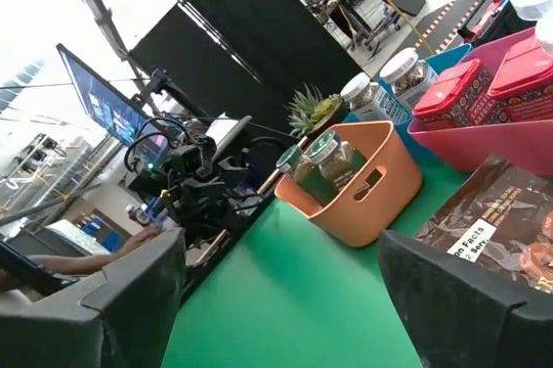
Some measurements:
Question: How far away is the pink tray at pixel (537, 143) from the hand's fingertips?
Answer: 26.9 centimeters

